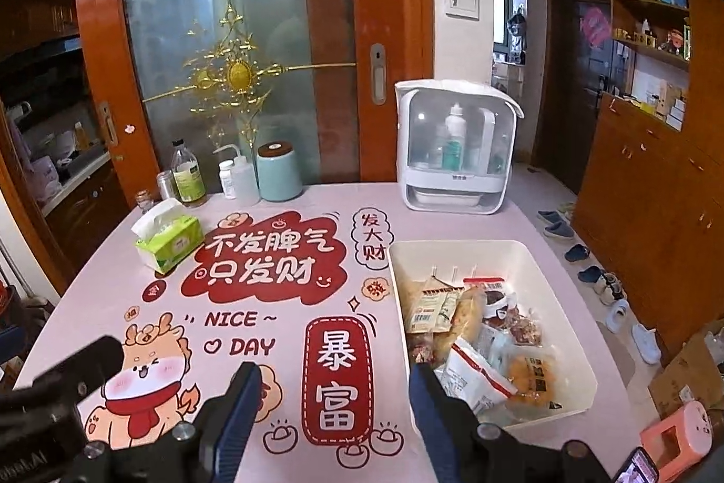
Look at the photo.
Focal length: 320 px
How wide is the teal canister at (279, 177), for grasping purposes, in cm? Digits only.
10.6
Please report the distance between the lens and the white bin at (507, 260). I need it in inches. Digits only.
20.2
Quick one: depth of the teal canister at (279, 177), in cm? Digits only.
75.8
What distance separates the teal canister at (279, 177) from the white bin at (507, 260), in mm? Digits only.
552
